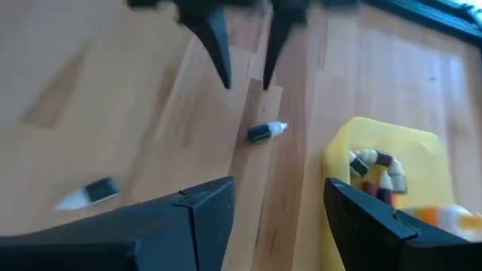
If you compare the yellow tray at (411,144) and the small bottle at (265,131), the one nearest the gripper jaws is the small bottle.
